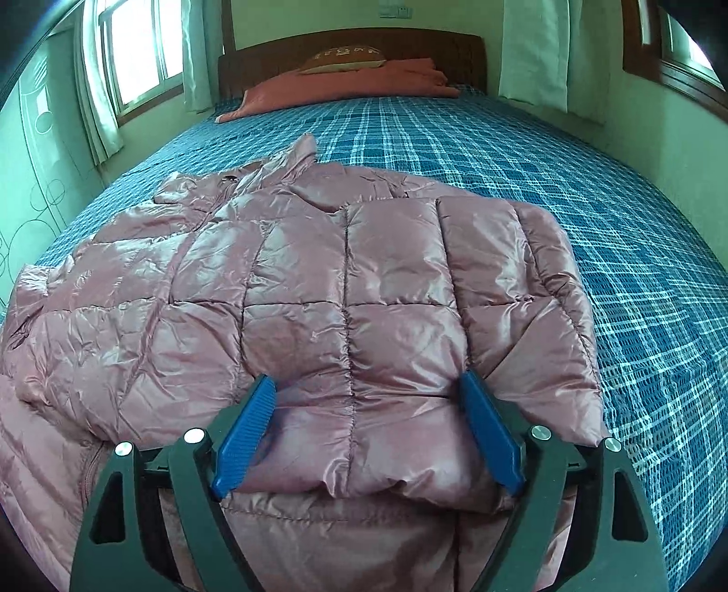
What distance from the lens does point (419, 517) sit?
77mm

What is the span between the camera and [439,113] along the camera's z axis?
571 millimetres

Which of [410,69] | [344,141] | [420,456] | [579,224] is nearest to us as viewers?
[420,456]

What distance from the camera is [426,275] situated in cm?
12.9

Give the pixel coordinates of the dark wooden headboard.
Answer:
(346, 37)

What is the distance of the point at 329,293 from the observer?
0.128m

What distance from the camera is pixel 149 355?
108mm

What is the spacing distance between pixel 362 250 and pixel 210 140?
776mm

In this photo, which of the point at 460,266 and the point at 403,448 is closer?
the point at 403,448

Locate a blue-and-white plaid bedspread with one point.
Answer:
(614, 228)

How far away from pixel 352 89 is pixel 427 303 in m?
1.101

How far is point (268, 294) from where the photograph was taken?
0.426 feet

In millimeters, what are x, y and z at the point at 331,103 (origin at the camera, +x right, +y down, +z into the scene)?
(-127, -701, 789)

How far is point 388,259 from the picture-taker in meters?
0.138

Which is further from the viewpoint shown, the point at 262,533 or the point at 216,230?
the point at 216,230

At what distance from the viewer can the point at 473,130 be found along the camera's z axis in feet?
1.443

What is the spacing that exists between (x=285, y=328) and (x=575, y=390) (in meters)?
0.121

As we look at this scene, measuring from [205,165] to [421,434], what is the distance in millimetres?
551

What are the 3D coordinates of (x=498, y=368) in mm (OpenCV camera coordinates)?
(52, 25, 102)
